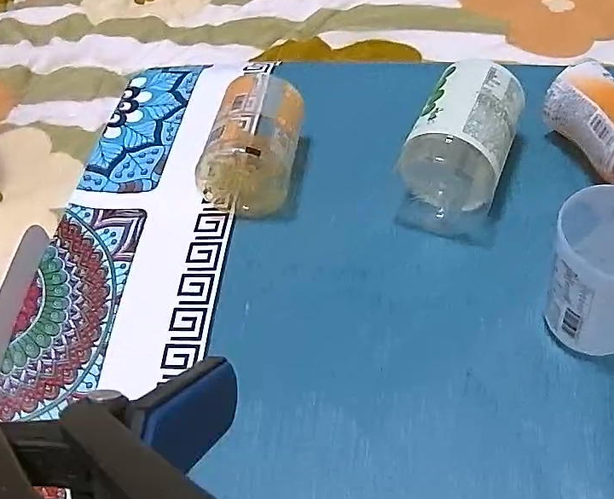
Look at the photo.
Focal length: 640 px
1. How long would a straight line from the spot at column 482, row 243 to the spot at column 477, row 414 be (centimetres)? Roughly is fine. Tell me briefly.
About 11 centimeters apart.
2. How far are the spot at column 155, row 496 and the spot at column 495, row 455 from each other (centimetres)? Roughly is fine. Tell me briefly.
Just about 26 centimeters.
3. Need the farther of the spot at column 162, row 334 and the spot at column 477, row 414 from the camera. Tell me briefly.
Looks like the spot at column 162, row 334.
